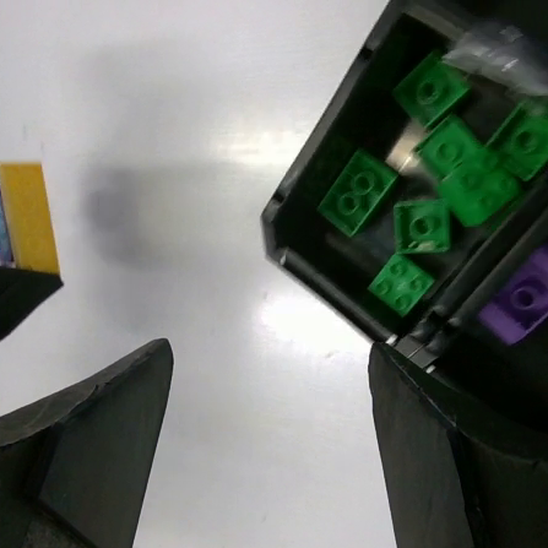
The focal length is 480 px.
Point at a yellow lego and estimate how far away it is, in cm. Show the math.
Position in the image: (23, 190)
Edge pixels: (18, 164), (37, 270)
Size in pixels = √((37 - 18)² + (270 - 164)²) = 108 px
Real size ≈ 8.3 cm
Depth = focal length × real size / size in pixels = 480 × 8.3 / 108 = 36.9 cm
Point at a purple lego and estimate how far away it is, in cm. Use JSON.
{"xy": [547, 281], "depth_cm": 27.6}
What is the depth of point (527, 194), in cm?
22.5
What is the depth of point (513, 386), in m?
0.316
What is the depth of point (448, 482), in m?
0.074
